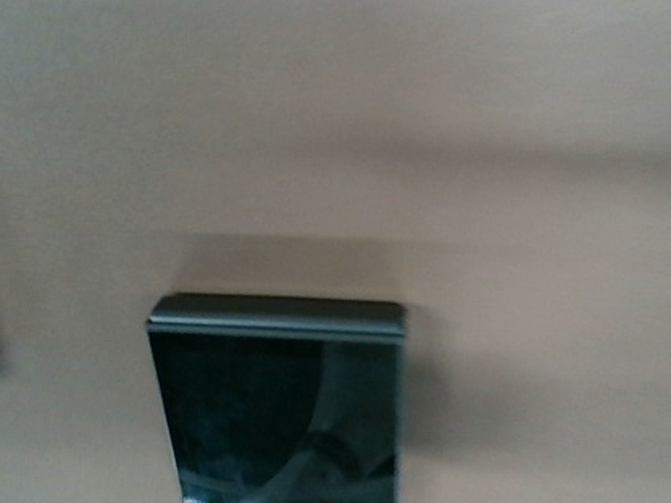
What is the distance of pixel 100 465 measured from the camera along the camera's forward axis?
8.39 inches

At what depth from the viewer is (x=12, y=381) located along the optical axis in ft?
0.664

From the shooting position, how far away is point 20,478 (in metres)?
0.221

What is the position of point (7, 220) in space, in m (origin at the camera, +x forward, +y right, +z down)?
(0.178, -0.091, -0.008)

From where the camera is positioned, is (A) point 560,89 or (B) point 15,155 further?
(B) point 15,155

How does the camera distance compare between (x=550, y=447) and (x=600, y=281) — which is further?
(x=550, y=447)

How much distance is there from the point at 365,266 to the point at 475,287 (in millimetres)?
30

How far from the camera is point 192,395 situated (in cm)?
17.6

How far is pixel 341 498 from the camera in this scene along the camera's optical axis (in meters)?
0.185

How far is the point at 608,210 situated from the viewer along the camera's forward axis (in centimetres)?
15.3

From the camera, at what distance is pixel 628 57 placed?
13.8 centimetres

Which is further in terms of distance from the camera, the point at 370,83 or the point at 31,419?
the point at 31,419

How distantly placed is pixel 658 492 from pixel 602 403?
0.134ft

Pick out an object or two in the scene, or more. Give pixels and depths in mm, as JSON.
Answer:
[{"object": "small squarish black phone", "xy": [281, 416], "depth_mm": 175}]

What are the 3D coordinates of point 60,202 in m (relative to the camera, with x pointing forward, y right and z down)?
(0.173, -0.074, -0.013)

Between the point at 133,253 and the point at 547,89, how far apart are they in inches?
4.58

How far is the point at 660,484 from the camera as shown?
0.608 feet

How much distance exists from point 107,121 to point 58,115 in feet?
0.041
